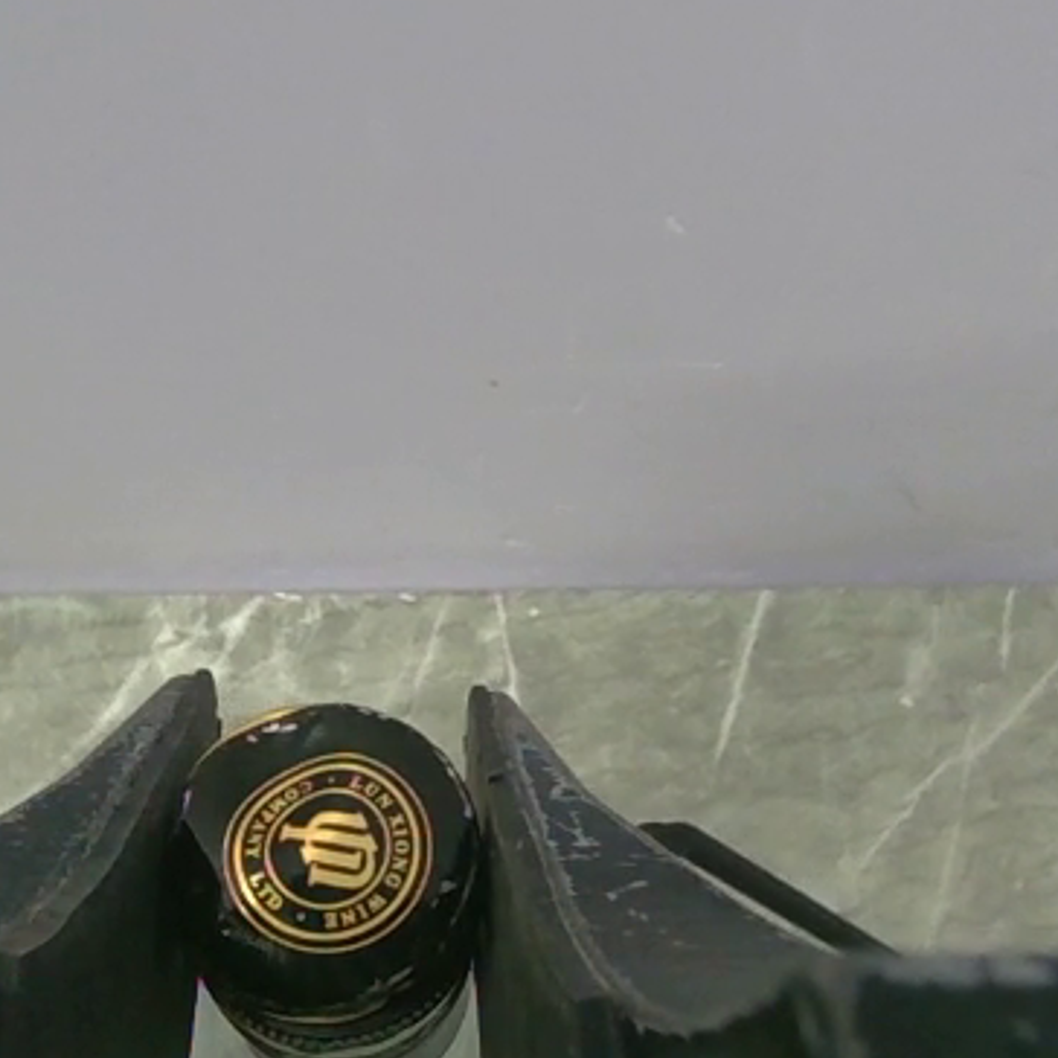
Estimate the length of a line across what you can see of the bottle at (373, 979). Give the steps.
Physical size ≈ 2.5 cm
Endpoints: (203, 982), (465, 978)
Size in the image = √((465 − 203)² + (982 − 978)²) = 262 px
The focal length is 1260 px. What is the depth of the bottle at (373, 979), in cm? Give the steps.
Depth = focal length × physical size ÷ size in the image = 1260 × 2.5 ÷ 262 = 12.0 cm
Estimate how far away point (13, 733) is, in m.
0.436
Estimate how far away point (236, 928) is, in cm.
11.2
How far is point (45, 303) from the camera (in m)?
0.344
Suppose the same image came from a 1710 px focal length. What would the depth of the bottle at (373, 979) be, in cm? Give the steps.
Depth = focal length × physical size ÷ size in the image = 1710 × 2.5 ÷ 262 = 16.3 cm
